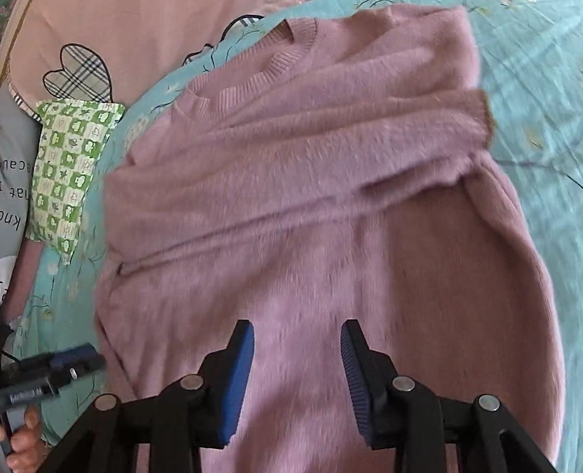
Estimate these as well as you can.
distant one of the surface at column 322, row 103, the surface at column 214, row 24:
The surface at column 214, row 24
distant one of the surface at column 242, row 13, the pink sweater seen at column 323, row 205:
The surface at column 242, row 13
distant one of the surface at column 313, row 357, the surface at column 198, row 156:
The surface at column 198, row 156
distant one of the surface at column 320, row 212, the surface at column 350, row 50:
The surface at column 350, row 50
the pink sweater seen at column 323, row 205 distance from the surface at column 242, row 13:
0.348 meters
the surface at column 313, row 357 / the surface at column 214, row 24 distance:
0.456 meters
